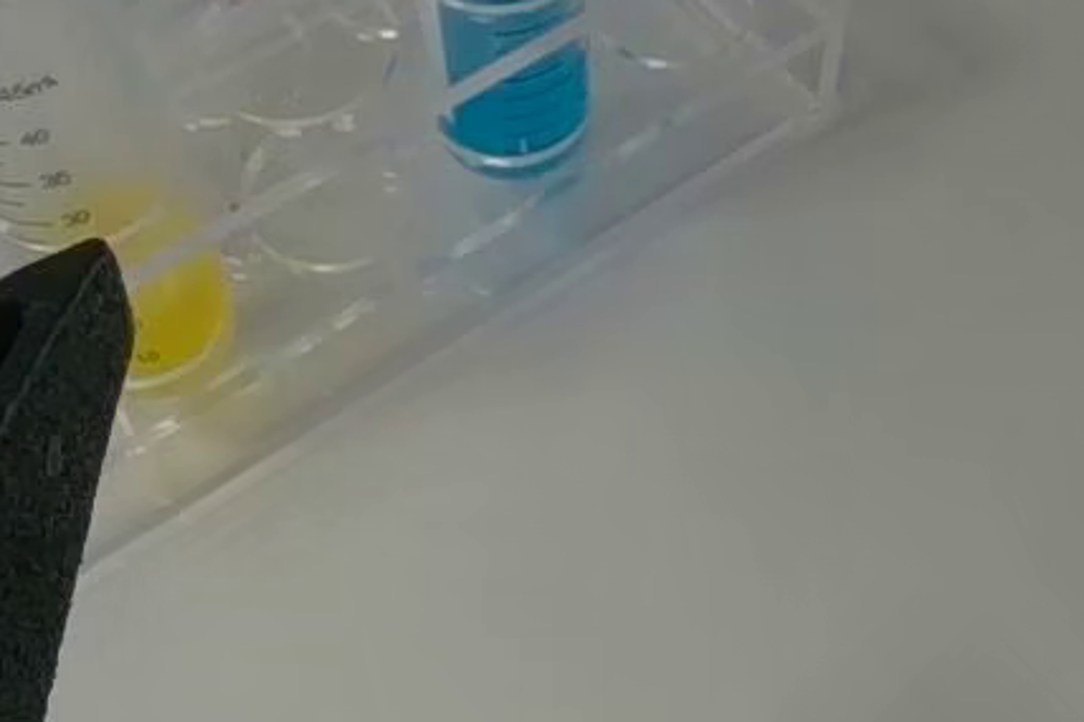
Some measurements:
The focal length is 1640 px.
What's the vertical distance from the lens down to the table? 26.7 cm
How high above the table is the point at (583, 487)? 0.0 cm
